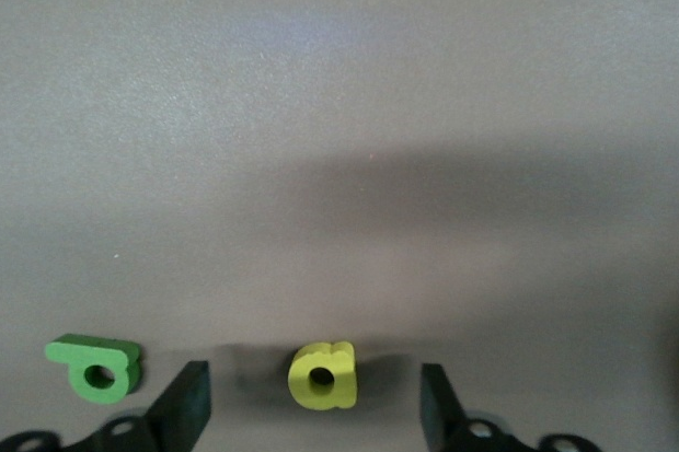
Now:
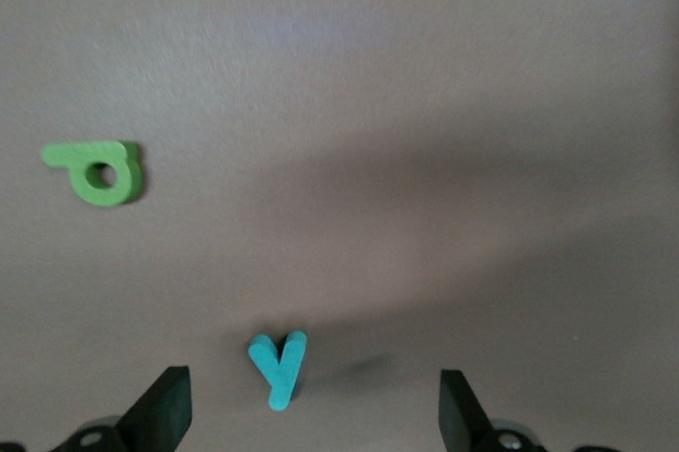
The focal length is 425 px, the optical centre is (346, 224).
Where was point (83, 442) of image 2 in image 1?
on the gripper
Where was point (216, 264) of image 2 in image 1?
out of view
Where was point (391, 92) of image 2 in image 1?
[392, 343]
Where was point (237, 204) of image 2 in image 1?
[227, 413]
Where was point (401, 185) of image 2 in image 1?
[388, 422]
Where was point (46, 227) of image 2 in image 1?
[35, 401]
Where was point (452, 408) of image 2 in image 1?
on the gripper
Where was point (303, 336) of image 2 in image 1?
out of view
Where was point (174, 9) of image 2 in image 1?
[196, 236]
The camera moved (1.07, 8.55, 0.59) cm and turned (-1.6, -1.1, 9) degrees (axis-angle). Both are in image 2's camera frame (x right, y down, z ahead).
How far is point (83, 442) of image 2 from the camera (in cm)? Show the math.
In image 1: it moves with the camera, so can't triangulate
Depth ≈ 10.2 cm
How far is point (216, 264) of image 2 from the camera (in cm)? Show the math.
In image 1: out of view, so can't triangulate
Depth ≈ 17.3 cm
